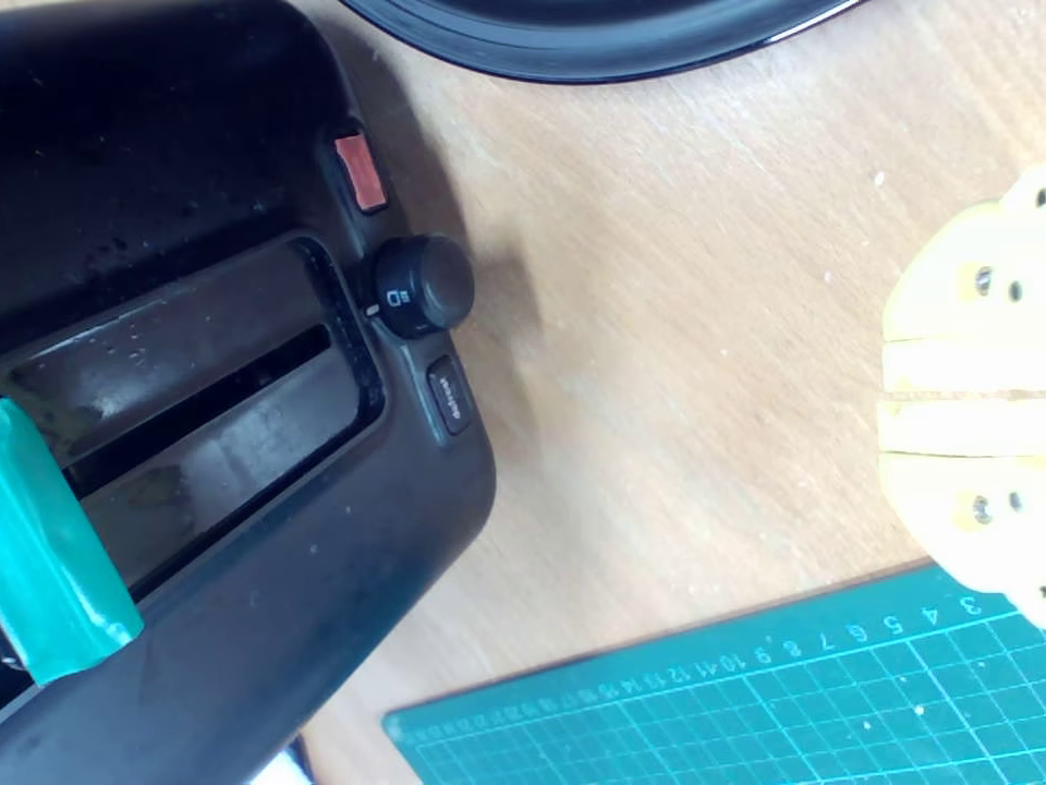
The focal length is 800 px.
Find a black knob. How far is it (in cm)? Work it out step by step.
Location: (422, 263)
Edges: (420, 237), (431, 331)
Size in pixels = √((431 - 420)² + (331 - 237)²) = 95 px
True size ≈ 3.2 cm
Distance = focal length · true size / size in pixels = 800 · 3.2 / 95 = 26.9 cm
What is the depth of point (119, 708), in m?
0.191
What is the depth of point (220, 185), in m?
0.235
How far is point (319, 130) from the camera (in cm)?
27.0
